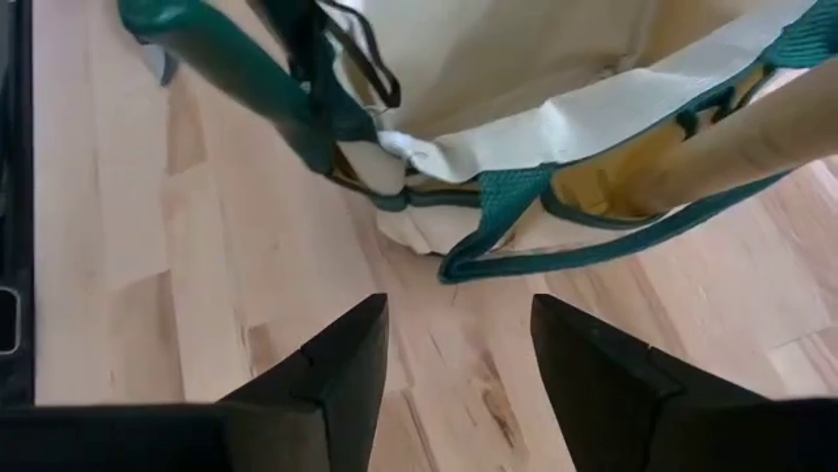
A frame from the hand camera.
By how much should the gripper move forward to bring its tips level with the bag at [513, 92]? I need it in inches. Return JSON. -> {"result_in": 7.5}
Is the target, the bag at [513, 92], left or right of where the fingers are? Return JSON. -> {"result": "right"}
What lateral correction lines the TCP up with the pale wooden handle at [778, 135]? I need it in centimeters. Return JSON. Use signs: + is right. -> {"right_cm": 6.1}
